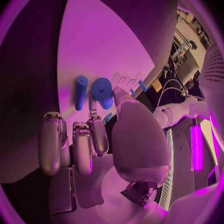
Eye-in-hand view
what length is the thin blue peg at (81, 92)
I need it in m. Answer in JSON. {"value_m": 0.047}
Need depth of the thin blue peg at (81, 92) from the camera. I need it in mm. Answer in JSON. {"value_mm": 82}
